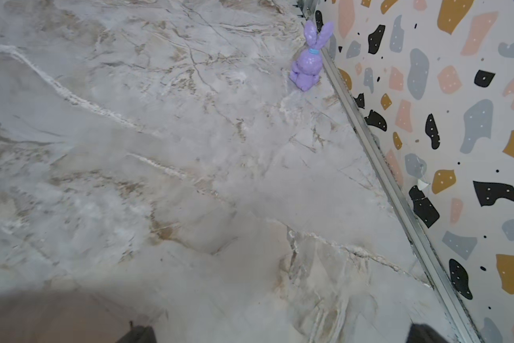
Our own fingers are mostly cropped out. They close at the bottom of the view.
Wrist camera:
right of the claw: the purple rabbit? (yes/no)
yes
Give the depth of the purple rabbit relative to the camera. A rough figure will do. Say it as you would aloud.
thirty-seven centimetres
